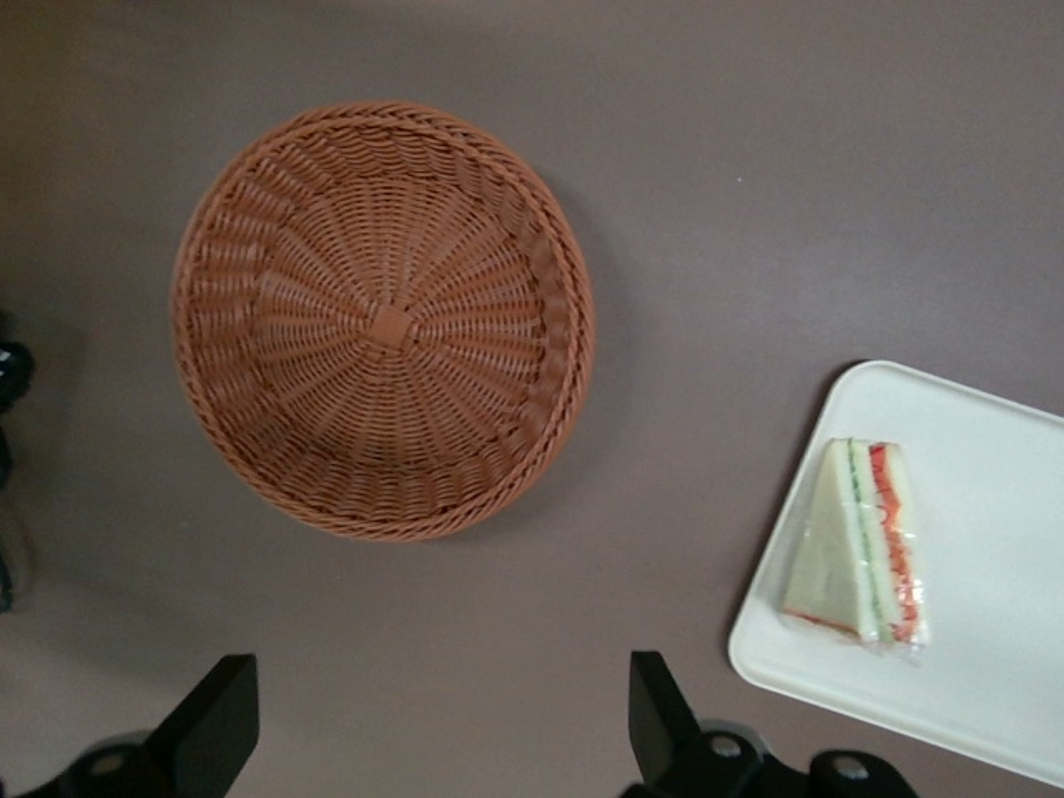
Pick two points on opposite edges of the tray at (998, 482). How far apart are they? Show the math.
True size: about 26.7 cm
Edges: (890, 729), (1000, 400)
Apparent size = sqrt((1000 - 890)^2 + (729 - 400)^2) = 347 px
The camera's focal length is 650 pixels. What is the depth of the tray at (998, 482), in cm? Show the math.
Distance from the camera = focal length * true size / apparent size = 650 * 26.7 / 347 = 50.0 cm
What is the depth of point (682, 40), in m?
0.44
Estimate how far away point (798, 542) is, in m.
0.49
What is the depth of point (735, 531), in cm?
49.4
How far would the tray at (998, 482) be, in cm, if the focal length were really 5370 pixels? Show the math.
Distance from the camera = focal length * true size / apparent size = 5370 * 26.7 / 347 = 413.2 cm
